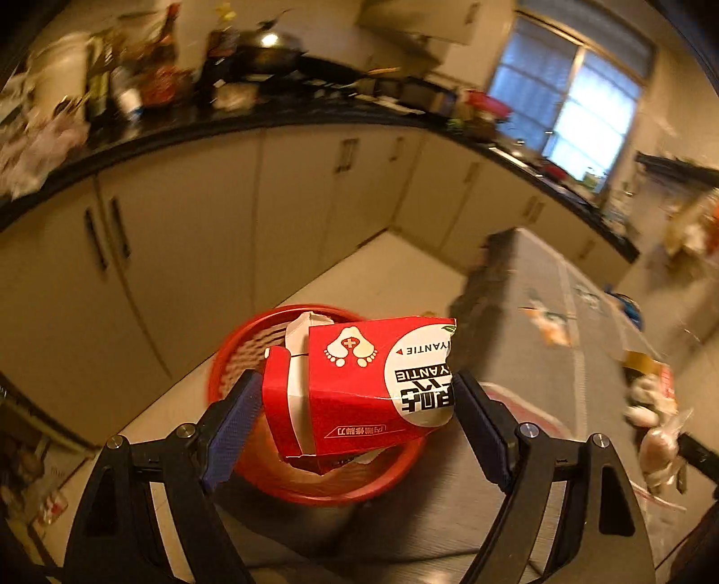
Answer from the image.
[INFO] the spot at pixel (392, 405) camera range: 105mm.
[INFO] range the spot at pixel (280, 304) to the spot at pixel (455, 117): 1541mm.
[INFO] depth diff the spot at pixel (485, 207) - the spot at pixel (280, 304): 240mm.
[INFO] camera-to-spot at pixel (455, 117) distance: 1407mm.
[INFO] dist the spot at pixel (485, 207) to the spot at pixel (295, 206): 1097mm.
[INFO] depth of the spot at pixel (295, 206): 835mm.
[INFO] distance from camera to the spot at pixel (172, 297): 588mm.
